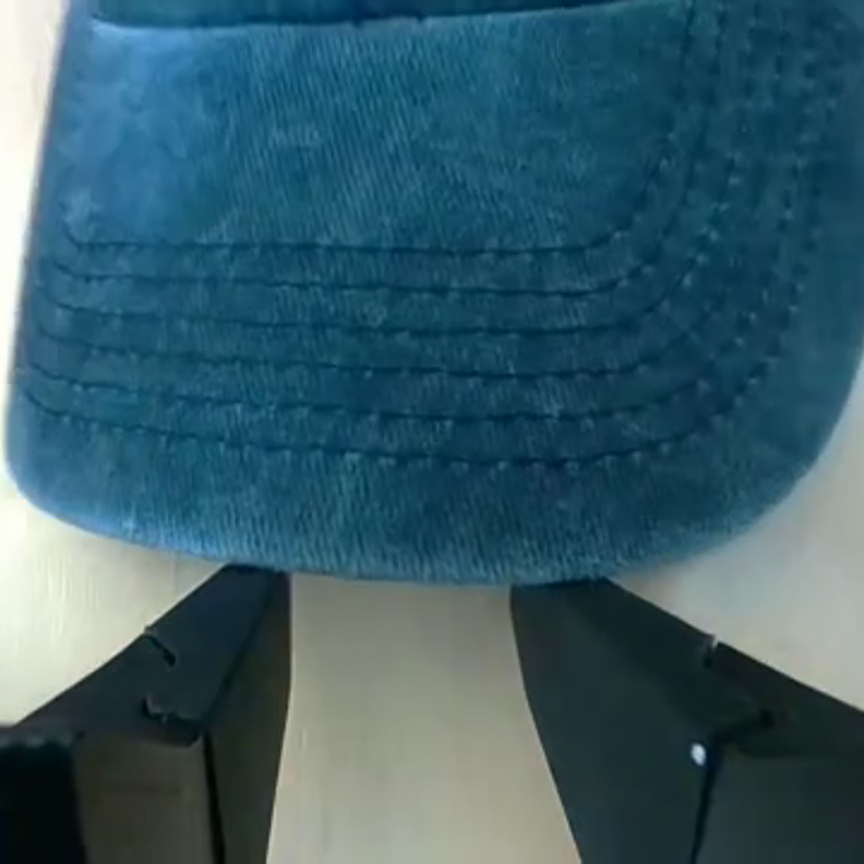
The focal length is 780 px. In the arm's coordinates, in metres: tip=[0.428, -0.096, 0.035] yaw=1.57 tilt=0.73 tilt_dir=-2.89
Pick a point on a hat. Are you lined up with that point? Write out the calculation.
Hat: at (454, 267)
Spot straight below the gripper: (412, 574)
Offset right in the image ≈ 0.009 m
Offset up in the image ≈ 0.041 m
Image right, in the arm's axes = (cos(yaw), sin(yaw)) = (cos(1.57), sin(1.57)) = (0.001, 1.000)
Image up, in the arm's axes = (-sin(yaw), cos(yaw)) = (-1.000, 0.001)
Move = offset right × image right + offset up × image up = 0.009 × (0.001, 1.000) + 0.041 × (-1.000, 0.001) = (-0.041, 0.009) m
Goal = tip + move = (0.428, -0.096) + (-0.041, 0.009) = (0.387, -0.087) m
Distance to move = √((-0.041)² + 0.009²) = 0.042 m
Lined up (within 0.02 m)? 0.042 ≥ 0.02, so no
